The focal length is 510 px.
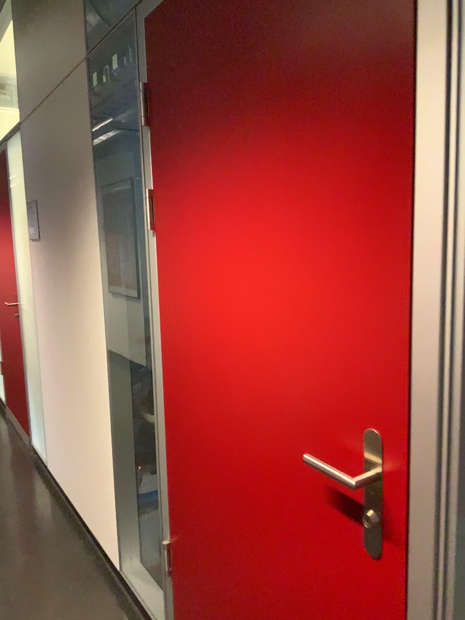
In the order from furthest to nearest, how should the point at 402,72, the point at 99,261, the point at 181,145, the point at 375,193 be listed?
the point at 99,261 > the point at 181,145 > the point at 375,193 > the point at 402,72

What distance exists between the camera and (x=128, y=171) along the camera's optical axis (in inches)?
78.8

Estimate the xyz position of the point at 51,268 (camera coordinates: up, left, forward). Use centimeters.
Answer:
(18, 93, 266)

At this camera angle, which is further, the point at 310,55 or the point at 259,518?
the point at 259,518

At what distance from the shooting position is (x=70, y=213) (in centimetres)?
242

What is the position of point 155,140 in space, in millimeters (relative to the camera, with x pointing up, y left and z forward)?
(467, 220, 1479)

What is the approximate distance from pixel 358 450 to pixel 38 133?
226 centimetres

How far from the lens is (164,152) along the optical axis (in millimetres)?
1451

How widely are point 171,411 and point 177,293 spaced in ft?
1.25

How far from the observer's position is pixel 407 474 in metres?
0.83

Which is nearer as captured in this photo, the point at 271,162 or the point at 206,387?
the point at 271,162

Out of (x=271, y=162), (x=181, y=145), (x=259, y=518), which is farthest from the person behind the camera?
(x=181, y=145)

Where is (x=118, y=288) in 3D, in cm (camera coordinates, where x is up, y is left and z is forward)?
(6, 45, 206)

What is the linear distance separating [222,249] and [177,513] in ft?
2.95

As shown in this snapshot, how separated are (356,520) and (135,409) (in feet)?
4.28

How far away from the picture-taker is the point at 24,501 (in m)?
2.90

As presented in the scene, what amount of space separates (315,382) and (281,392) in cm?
11

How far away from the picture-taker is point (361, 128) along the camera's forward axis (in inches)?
33.1

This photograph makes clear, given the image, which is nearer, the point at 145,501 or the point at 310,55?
the point at 310,55

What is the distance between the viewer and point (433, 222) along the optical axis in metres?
0.74

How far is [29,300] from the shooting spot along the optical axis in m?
3.45

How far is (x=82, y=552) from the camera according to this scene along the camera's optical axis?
7.95 ft

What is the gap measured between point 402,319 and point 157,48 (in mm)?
1084
